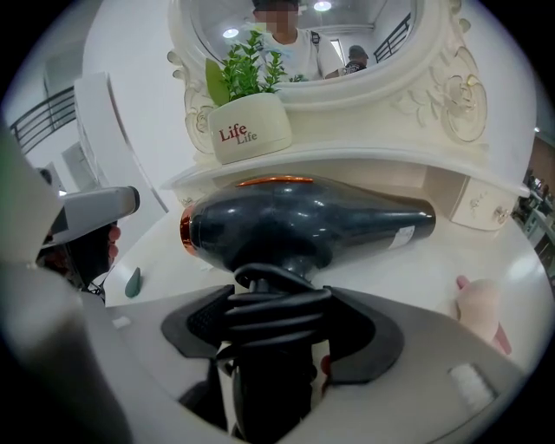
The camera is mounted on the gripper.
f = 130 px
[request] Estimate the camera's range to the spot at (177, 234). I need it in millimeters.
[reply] It's about 247 mm away.
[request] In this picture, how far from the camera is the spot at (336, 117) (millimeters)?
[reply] Approximately 169 mm.
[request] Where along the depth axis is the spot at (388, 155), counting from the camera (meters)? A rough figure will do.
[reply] Roughly 0.10 m from the viewpoint.
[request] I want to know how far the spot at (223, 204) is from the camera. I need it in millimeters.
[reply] It's roughly 91 mm from the lens.
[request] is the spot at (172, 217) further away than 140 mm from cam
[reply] Yes.
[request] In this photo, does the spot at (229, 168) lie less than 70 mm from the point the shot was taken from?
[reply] No.
